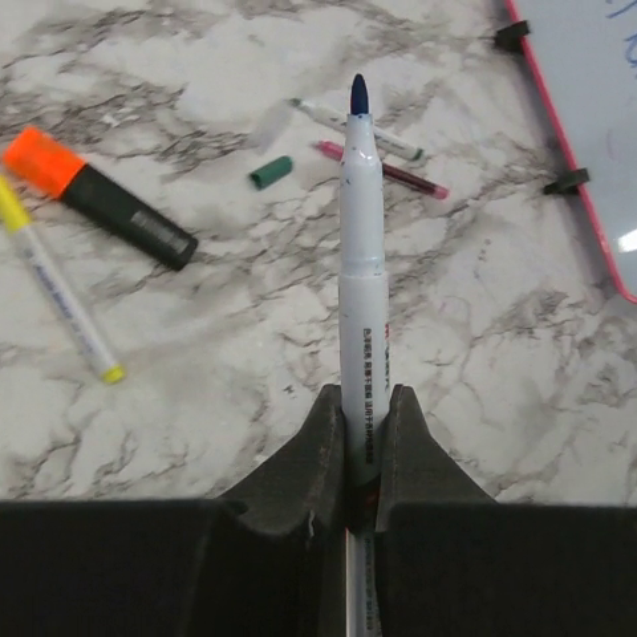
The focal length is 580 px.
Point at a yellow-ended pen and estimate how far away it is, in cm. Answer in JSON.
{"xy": [69, 305], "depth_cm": 30.1}
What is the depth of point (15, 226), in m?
0.296
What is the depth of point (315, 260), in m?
0.398
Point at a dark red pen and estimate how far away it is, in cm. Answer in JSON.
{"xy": [425, 186], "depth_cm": 46.1}
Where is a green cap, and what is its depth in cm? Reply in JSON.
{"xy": [264, 175], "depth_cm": 38.1}
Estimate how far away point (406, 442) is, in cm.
10.1
